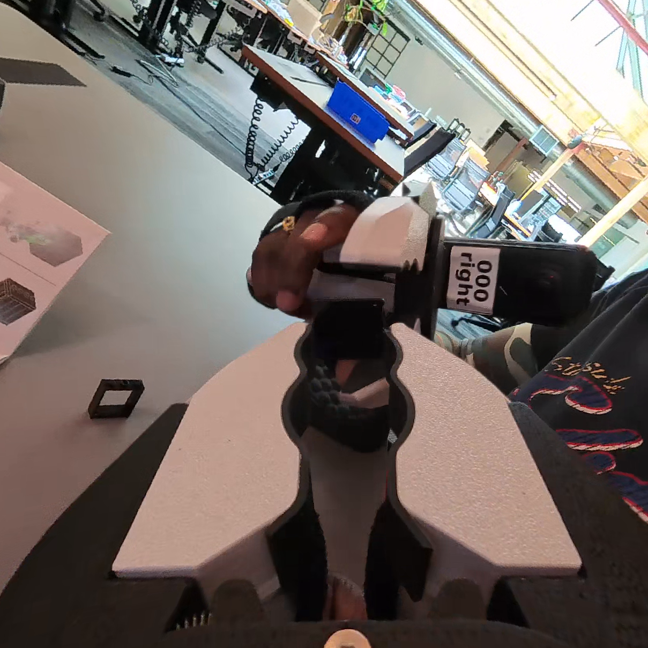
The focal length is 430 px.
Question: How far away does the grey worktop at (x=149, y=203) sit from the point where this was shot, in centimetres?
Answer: Roughly 53.4 centimetres.

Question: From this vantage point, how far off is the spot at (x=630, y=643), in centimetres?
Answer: Roughly 4.8 centimetres.

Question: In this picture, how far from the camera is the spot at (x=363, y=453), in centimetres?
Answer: Roughly 40.8 centimetres.

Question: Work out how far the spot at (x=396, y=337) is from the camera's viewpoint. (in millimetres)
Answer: Roughly 115 millimetres.

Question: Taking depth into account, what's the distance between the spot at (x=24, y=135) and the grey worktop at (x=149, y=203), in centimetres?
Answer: Roughly 12.7 centimetres.

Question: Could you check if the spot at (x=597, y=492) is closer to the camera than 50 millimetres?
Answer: No.

